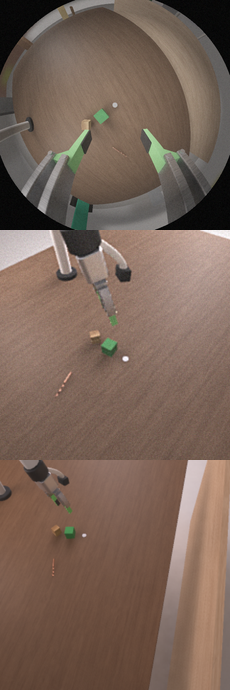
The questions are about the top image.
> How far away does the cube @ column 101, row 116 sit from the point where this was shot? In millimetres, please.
approximately 235 mm
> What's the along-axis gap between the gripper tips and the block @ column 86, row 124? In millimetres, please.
approximately 138 mm
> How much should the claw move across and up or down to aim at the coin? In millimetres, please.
left 2 mm / up 0 mm
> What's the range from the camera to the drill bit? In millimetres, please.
approximately 288 mm
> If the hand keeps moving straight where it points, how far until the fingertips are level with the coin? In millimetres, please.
approximately 190 mm
